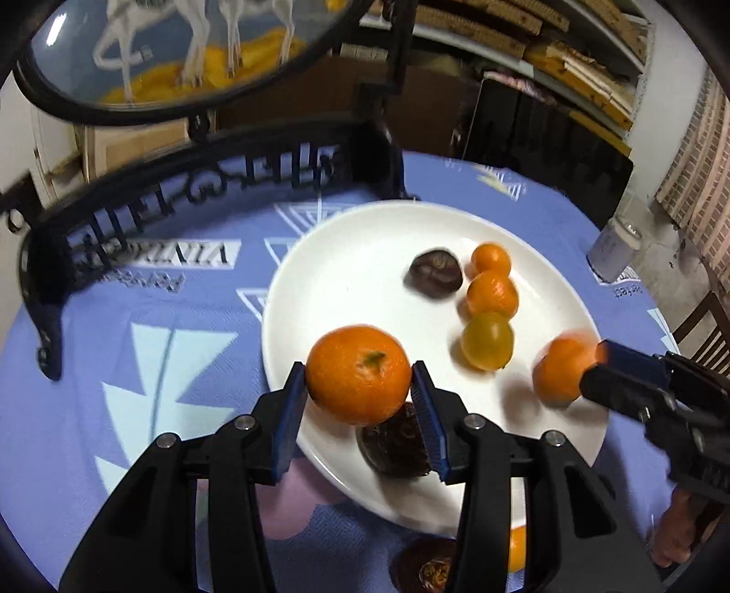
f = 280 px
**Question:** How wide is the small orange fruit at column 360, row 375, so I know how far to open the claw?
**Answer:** approximately 4.2 cm

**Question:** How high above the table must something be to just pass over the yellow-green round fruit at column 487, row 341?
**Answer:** approximately 3.8 cm

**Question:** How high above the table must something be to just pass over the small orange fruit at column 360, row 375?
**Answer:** approximately 6.6 cm

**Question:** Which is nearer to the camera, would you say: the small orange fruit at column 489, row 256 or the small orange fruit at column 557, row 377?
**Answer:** the small orange fruit at column 557, row 377

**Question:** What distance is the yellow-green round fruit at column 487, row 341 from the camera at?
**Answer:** approximately 15.7 cm

